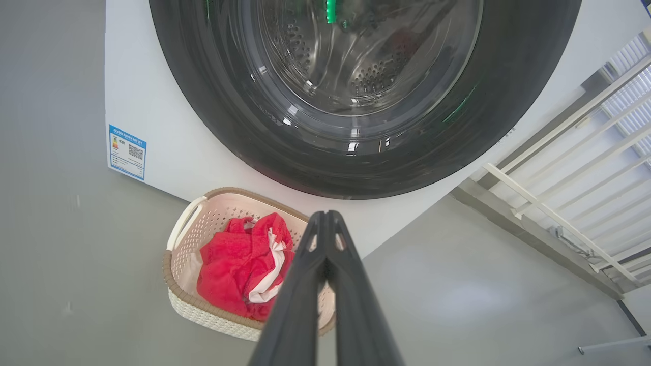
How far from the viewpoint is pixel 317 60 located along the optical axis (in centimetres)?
39.3

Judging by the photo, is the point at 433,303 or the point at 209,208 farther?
the point at 433,303

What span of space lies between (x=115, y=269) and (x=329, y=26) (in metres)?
0.553

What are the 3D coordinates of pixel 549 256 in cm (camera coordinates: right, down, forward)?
(165.7, 45.0, 179.5)

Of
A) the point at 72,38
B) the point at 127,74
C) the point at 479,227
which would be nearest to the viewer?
the point at 127,74

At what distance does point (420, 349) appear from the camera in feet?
2.240

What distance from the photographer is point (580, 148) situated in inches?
55.57

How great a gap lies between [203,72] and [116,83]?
18.7 cm

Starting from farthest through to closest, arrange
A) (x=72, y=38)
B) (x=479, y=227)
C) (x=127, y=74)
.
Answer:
(x=479, y=227), (x=72, y=38), (x=127, y=74)

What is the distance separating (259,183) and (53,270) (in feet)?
1.222

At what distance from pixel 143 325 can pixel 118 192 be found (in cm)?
29.5

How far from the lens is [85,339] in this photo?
14.02 inches

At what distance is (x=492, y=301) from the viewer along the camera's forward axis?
104.5cm

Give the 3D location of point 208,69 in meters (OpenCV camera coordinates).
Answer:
(-0.167, -0.178, 0.341)

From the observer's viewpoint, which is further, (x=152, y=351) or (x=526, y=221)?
(x=526, y=221)

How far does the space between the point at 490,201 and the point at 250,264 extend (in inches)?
69.70

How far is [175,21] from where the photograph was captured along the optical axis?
30.4 centimetres

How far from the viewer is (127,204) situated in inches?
20.49

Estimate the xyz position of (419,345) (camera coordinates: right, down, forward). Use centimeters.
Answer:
(25.9, 42.2, 68.8)

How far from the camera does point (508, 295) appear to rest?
1.153 metres

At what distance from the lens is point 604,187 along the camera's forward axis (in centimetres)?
151.7

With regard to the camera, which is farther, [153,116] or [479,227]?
[479,227]

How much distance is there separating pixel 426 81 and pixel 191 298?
0.472m
